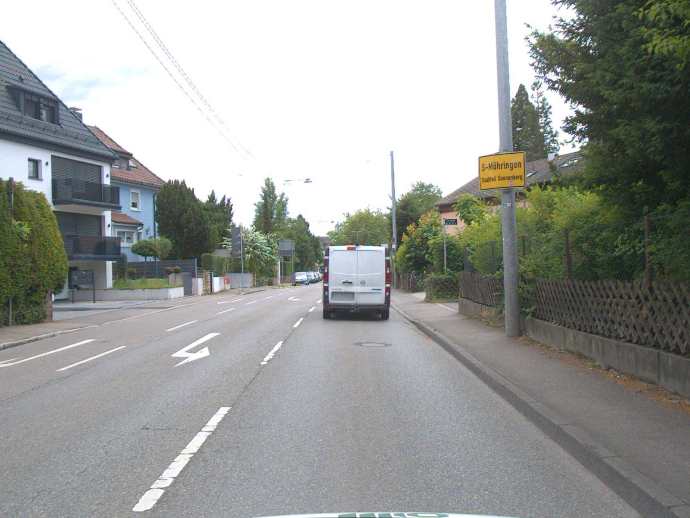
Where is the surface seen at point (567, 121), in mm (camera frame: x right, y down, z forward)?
(3235, -1900, 10051)

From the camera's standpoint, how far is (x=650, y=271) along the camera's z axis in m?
8.72

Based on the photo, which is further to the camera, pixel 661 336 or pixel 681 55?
pixel 661 336

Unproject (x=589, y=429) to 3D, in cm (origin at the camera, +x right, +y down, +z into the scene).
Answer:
(203, 135, 577)

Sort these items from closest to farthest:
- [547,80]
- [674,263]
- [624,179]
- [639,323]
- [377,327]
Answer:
[674,263]
[639,323]
[624,179]
[547,80]
[377,327]

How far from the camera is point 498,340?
12.0 m

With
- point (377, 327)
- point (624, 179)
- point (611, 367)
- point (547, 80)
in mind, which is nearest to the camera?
point (611, 367)

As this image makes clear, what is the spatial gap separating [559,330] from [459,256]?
16624 mm

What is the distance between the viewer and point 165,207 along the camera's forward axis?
157ft

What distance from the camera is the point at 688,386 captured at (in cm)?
664

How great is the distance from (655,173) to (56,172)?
1256 inches

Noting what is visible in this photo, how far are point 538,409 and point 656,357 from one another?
60.1 inches

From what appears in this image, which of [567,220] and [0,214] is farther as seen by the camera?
[0,214]

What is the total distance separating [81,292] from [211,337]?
25.9m

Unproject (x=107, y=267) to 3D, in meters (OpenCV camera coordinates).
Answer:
(-13.20, 0.45, 38.90)

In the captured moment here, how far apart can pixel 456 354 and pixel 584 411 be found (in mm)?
4988

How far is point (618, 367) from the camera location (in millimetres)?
8234

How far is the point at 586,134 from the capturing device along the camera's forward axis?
10308 mm

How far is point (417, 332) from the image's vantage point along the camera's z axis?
1525cm

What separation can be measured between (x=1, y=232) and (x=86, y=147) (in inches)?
825

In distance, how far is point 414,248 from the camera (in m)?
40.2

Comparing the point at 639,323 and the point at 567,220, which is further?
the point at 567,220

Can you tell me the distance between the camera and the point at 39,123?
3410 cm
